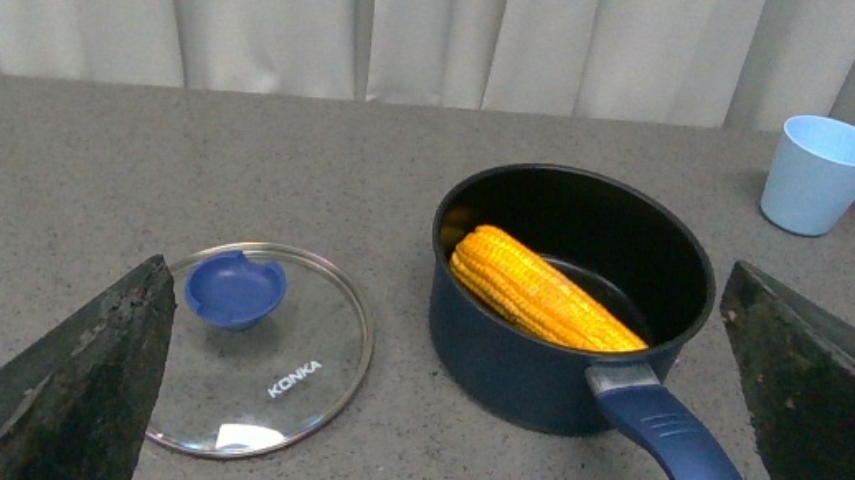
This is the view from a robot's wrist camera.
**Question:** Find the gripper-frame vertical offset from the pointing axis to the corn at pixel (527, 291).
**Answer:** Down 210 mm.

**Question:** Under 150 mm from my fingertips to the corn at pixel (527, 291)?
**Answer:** No.

